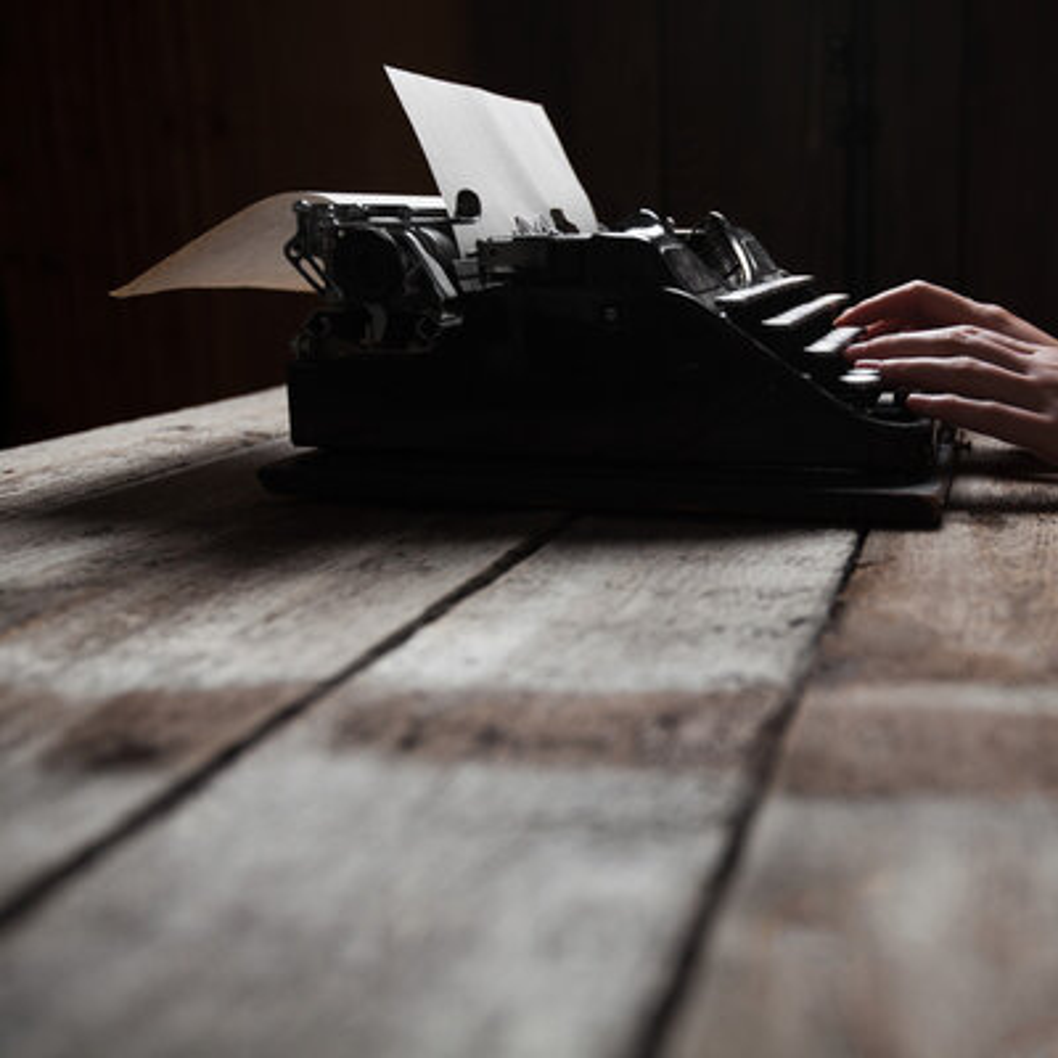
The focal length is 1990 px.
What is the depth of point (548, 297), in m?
0.891
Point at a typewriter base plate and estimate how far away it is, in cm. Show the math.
Position in the image: (614, 488)
Edges: (260, 472), (942, 503)
Size in the image = √((942 − 260)² + (503 − 472)²) = 683 px
Real size ≈ 30.1 cm
Distance from the camera = focal length × real size / size in the image = 1990 × 30.1 / 683 = 87.7 cm
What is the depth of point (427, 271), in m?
0.904
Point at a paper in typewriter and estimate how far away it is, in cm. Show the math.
Position in the image: (456, 162)
Edges: (112, 294), (556, 141)
Size in the image = √((556 − 112)² + (294 − 141)²) = 470 px
Real size ≈ 23.2 cm
Distance from the camera = focal length × real size / size in the image = 1990 × 23.2 / 470 = 98.2 cm
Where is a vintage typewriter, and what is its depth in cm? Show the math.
Position in the image: (585, 371)
Edges: (300, 334), (950, 435)
Size in the image = √((950 − 300)² + (435 − 334)²) = 658 px
Real size ≈ 29.7 cm
Distance from the camera = focal length × real size / size in the image = 1990 × 29.7 / 658 = 89.8 cm
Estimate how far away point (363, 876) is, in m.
0.558
